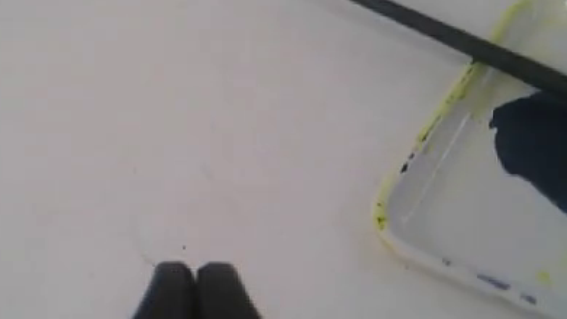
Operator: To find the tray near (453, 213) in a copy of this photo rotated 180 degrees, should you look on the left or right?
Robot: Left.
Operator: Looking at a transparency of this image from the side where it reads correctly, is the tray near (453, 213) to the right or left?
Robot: Right.
